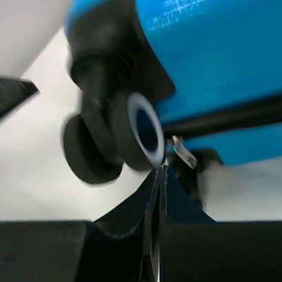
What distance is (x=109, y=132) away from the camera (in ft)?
0.54

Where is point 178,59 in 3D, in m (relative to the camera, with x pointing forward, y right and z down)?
(0.176, 0.025, -0.053)

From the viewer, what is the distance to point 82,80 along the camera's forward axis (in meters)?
0.18

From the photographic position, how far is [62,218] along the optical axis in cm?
40.5

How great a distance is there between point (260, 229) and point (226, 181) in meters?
0.29

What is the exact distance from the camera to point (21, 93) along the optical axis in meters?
0.23

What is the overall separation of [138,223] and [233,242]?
4.6 centimetres

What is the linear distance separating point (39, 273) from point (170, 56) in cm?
16.2

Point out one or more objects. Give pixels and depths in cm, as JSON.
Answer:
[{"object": "wheel", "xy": [136, 139], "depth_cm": 14.7}]

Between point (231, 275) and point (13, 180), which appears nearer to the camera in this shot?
point (231, 275)

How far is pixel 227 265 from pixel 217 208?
283 millimetres

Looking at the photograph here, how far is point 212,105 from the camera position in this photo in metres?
0.21

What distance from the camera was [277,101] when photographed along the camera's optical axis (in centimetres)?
19.3

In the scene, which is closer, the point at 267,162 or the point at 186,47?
the point at 186,47

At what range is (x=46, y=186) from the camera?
1.510 feet

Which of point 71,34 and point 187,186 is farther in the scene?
point 187,186

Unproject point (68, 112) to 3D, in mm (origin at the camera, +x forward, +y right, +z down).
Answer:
(547, -139, -55)

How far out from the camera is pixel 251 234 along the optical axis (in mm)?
31
